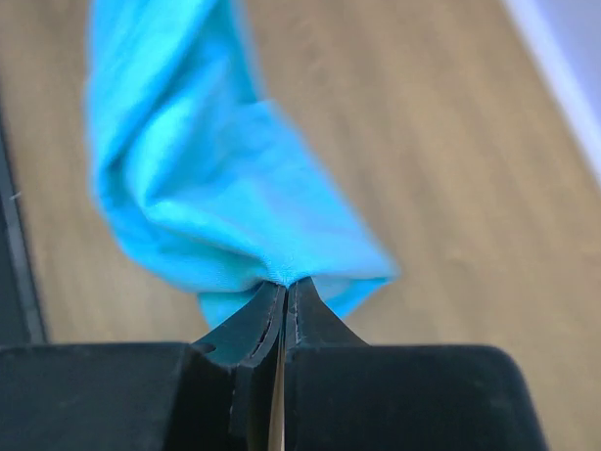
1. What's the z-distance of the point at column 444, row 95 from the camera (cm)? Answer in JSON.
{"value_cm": 50.6}
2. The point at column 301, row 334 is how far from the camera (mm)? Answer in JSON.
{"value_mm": 82}
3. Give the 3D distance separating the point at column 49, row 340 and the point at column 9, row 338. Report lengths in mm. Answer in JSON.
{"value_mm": 39}
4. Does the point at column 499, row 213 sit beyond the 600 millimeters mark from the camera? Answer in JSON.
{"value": false}
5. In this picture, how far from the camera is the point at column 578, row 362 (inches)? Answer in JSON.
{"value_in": 17.4}
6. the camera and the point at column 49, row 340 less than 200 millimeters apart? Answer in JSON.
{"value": false}
